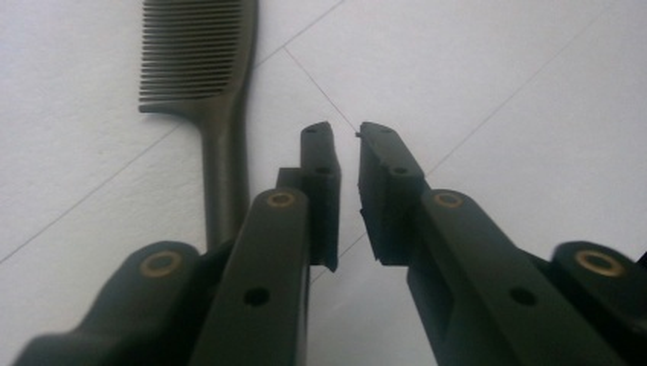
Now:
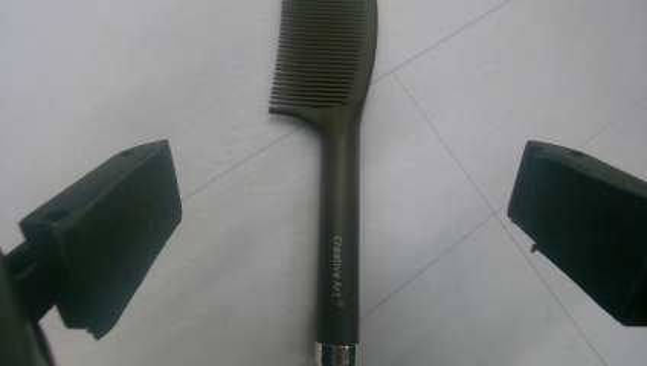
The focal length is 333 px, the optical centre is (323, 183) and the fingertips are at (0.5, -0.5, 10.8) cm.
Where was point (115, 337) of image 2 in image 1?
out of view
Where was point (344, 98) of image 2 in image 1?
[223, 85]
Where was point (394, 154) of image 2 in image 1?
[291, 141]
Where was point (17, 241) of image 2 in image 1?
out of view
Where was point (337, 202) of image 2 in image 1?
[220, 206]
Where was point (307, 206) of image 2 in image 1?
[198, 210]
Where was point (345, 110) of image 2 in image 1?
[225, 99]
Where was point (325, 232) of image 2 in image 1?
[212, 239]
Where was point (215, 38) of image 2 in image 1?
[69, 30]
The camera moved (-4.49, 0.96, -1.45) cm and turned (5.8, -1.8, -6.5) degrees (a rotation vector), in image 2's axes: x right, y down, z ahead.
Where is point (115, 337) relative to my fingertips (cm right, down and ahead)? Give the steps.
Match in image 1: out of view, so can't triangulate
Depth ≈ 14.4 cm
Right of the camera ≈ -9.1 cm
Down from the camera ≈ 6.8 cm
From the fingertips = (right, down, depth) − fingertips = (-9.1, 6.8, 14.4) − (0.5, -0.5, 10.8) = (-9.6, 7.3, 3.6) cm
Would the fingertips close on that exact spot? no
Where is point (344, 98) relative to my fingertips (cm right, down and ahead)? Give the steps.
Match in image 1: (223, 85)
Lens distortion: small
Without the rotation = (223, 85) rotated by (-5.8, 1.8, 6.5) degrees = (246, 112)
Parallax in x = 246 − 344 = -98 px
Pixels from centre = 246 − 323 = -77 px
Depth = (focal length × move right − pixels from centre × move ahead) / parallax = (333 × (-4.49) − (-77) × (-1.45)) / (-98) = (-1495.17 − 111.65) / (-98) = -1606.82 / (-98) = 16.4 cm
Right of the camera = (x − centre x) × depth / focal length = (344 − 323) × 16.4 / 333 = 1.0 cm
Down from the camera = (y − centre y) × depth / focal length = (98 − 183) × 16.4 / 333 = -4.2 cm
From the fingertips = (right, down, depth) − fingertips = (1.0, -4.2, 16.4) − (0.5, -0.5, 10.8) = (0.5, -3.7, 5.6) cm
Would the fingertips close on that exact spot? no
